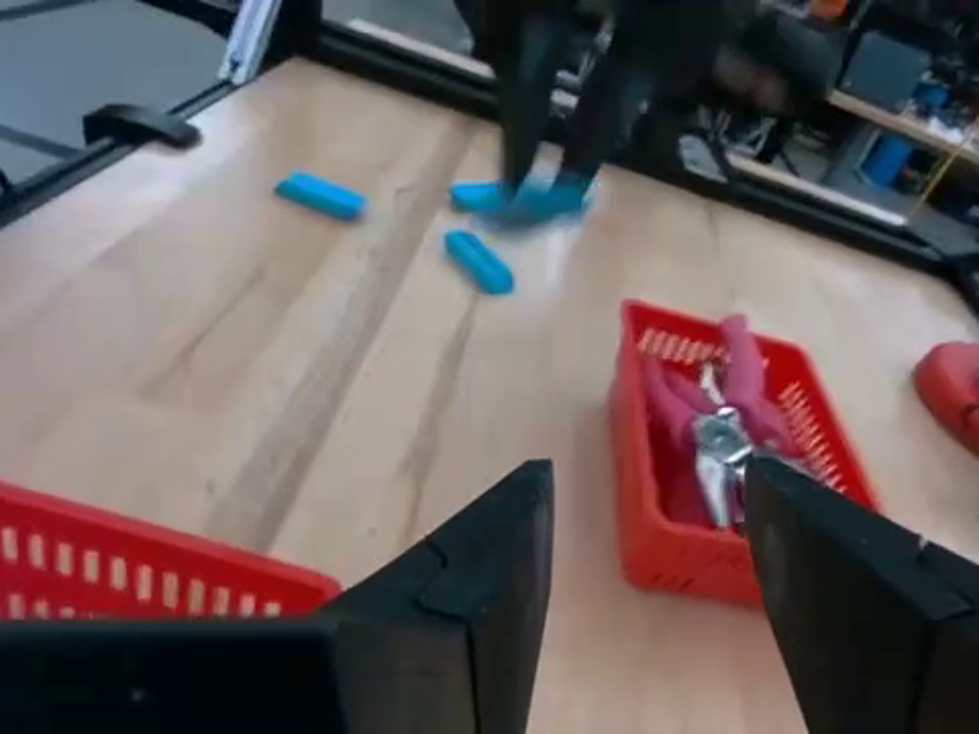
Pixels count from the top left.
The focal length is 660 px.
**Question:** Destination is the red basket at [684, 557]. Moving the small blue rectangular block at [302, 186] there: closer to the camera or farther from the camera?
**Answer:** closer

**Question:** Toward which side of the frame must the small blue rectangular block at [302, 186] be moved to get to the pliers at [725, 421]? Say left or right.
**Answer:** right

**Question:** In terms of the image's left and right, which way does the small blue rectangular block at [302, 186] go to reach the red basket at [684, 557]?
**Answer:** right

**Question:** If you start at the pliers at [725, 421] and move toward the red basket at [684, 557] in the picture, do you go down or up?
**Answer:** down

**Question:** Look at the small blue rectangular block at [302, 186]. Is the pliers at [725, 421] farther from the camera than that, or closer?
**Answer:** closer

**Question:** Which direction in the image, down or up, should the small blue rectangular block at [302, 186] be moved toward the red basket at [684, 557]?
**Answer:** down

